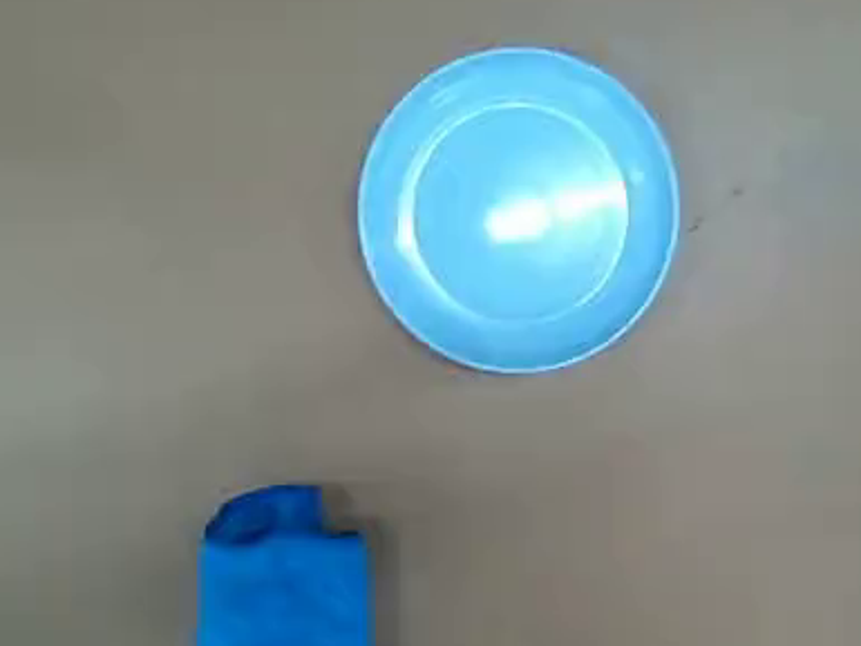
Operator: For my lab report, what is the width of the light blue plastic plate seen at (517, 195)?
Robot: 19.6 cm
Operator: How far away does the light blue plastic plate seen at (517, 195) sit from the point where this was shot?
Robot: 54.6 cm
